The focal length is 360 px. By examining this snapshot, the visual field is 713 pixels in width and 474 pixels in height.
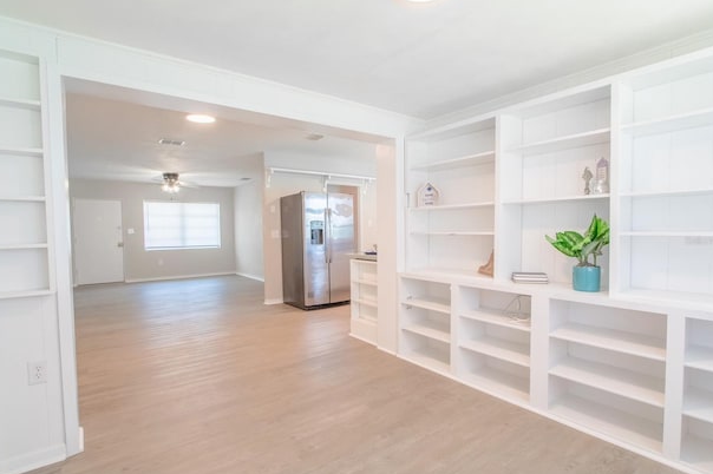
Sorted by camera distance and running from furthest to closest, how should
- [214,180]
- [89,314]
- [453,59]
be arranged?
[214,180] > [89,314] > [453,59]

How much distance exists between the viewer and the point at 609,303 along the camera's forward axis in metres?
2.14

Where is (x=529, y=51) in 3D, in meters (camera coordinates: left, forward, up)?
(-1.06, 2.27, 1.14)

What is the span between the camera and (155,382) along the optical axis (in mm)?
2948

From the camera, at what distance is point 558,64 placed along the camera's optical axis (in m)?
2.47

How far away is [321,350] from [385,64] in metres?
2.69

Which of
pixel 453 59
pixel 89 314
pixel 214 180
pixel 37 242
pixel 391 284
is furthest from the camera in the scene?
pixel 214 180

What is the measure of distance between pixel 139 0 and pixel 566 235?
269cm

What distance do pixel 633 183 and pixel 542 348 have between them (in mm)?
1202

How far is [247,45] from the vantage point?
2.13m

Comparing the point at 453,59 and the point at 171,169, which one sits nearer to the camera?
the point at 453,59

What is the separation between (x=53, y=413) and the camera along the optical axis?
197 cm

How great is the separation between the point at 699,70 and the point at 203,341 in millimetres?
4578

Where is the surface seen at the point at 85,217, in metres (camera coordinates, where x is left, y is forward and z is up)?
(5.96, 7.90, 0.43)

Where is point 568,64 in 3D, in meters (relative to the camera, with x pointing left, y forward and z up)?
(-1.41, 2.47, 1.15)

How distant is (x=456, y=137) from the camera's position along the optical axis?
3437 millimetres

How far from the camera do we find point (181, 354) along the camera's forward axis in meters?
3.60

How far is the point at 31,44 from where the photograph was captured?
73.3 inches

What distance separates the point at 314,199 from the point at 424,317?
2.69 metres

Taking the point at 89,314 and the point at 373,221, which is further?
the point at 373,221

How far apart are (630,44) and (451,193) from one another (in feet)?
5.49

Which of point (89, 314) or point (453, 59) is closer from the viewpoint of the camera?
point (453, 59)

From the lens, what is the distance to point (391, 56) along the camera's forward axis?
2297 millimetres
